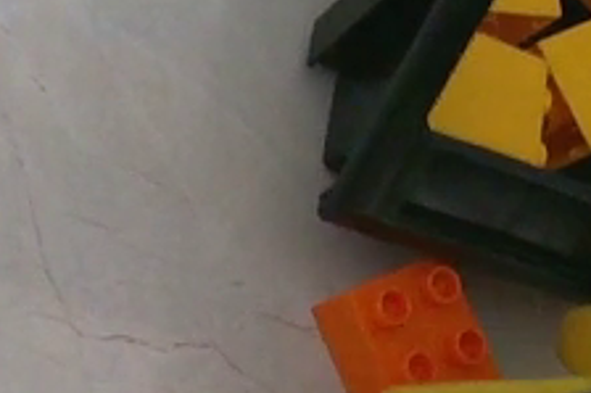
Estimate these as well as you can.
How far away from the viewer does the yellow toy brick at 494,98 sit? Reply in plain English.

From where the picture was taken, the yellow toy brick at 494,98 is about 25 cm away.

